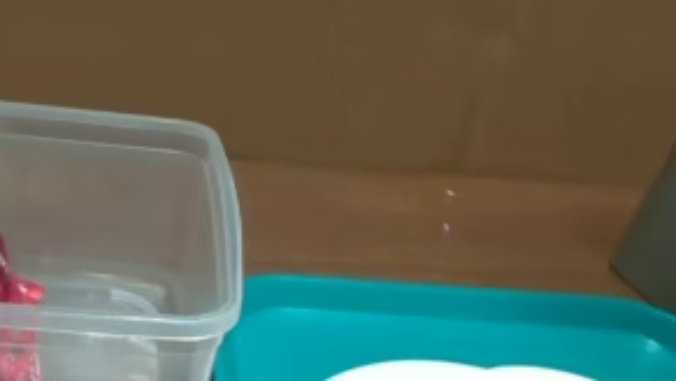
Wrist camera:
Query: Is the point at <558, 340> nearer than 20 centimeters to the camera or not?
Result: nope
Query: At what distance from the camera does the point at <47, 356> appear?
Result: 22.7 centimeters
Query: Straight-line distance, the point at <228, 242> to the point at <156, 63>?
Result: 33.6 centimeters
